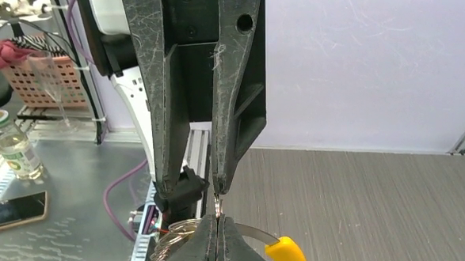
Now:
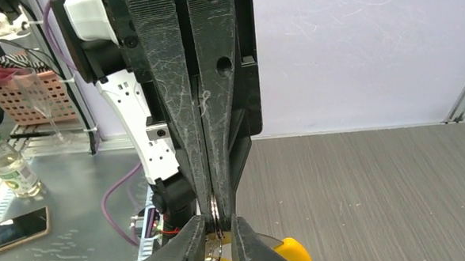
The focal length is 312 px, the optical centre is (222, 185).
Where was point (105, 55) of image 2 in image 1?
[124, 50]
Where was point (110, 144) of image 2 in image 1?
[117, 136]
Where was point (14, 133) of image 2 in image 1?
[21, 113]
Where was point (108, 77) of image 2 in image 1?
[123, 71]
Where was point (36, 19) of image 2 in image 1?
[59, 4]
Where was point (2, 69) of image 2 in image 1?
[18, 49]
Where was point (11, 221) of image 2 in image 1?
[9, 202]
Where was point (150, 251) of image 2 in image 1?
[145, 248]
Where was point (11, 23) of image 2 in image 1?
[31, 4]
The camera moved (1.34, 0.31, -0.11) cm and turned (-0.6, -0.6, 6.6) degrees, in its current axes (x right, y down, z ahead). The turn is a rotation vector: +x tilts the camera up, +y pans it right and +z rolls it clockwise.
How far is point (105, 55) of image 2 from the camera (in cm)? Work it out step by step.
In image 1: (124, 50)
Lens distortion: small
Corrected for the turn = (124, 50) rotated by (0.6, 0.6, -6.6) degrees = (112, 59)
Disparity in x = 112 - 105 = 7 px, too small to triangulate
Depth ~ 48.1 cm
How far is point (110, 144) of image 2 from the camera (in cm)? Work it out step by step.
In image 1: (117, 136)
Lens distortion: small
Corrected for the turn = (117, 136) rotated by (0.6, 0.6, -6.6) degrees = (115, 145)
Disparity in x = 115 - 110 = 5 px, too small to triangulate
Depth ~ 86.1 cm
